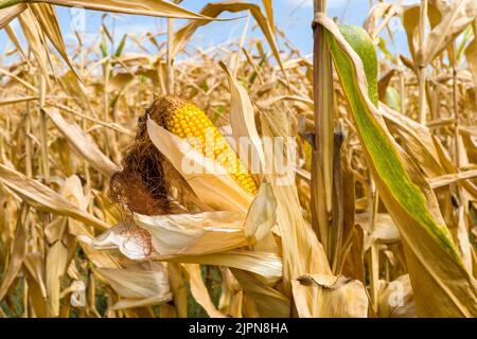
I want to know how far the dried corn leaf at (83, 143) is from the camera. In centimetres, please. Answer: 133.0 cm.
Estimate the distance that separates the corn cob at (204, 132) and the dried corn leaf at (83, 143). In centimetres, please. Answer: My estimate is 39.3 cm.
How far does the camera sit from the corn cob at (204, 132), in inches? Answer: Around 39.2 in.
